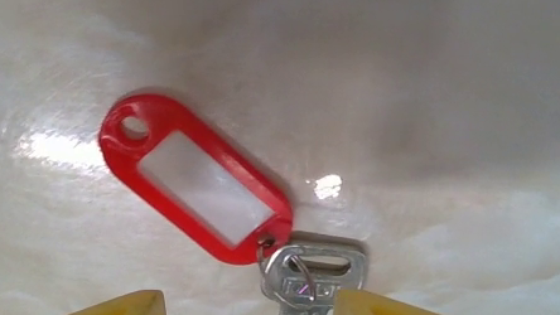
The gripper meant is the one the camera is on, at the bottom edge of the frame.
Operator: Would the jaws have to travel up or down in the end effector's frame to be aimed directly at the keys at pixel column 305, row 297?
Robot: down
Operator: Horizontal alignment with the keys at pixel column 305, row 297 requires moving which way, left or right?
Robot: right
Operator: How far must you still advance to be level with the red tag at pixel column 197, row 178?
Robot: 0.024 m
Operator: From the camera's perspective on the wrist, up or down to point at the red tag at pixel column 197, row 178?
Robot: up
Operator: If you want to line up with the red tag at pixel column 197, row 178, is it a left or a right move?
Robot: left
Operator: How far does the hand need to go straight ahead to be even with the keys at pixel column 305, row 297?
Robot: 0.026 m
